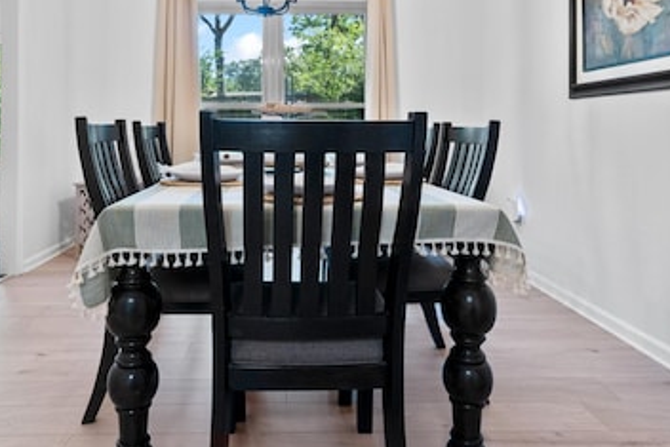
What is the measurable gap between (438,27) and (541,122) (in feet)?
5.54

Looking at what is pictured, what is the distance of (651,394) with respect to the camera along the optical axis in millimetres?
2123

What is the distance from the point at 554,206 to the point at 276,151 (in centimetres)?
255

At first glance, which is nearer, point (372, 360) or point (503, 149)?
point (372, 360)

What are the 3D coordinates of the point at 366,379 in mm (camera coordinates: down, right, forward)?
(327, 63, 1274)

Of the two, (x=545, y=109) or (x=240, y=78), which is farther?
(x=240, y=78)

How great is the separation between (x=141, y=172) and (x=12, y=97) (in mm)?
1822

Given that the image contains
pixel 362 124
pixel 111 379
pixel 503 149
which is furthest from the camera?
pixel 503 149

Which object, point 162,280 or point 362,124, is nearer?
point 362,124

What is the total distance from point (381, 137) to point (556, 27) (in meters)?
2.47

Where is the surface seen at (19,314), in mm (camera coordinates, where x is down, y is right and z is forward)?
(442, -1553, 2772)

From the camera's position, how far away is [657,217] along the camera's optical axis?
7.87ft

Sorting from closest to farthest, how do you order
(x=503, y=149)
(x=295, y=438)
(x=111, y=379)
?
(x=111, y=379) → (x=295, y=438) → (x=503, y=149)

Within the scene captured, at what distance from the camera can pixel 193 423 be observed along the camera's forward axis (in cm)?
183

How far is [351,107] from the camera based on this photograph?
4886 millimetres

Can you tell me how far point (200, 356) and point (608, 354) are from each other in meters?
1.65

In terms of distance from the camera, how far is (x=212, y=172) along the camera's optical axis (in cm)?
108

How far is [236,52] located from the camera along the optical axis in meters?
4.73

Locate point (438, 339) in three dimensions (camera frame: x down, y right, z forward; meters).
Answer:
(0.47, 0.42, 2.48)

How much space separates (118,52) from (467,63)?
281cm

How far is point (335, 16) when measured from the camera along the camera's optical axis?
188 inches

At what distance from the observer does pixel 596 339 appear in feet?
8.66

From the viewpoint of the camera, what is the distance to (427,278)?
1.63m
